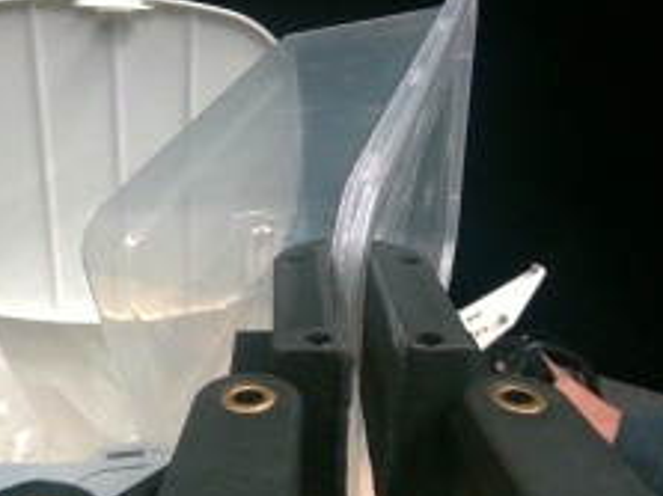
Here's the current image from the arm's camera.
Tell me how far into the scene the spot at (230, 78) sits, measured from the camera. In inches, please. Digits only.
11.7
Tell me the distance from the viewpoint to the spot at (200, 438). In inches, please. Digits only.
2.5
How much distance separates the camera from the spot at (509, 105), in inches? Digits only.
50.2
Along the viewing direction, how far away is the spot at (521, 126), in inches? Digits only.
50.6
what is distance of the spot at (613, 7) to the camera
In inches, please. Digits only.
44.5
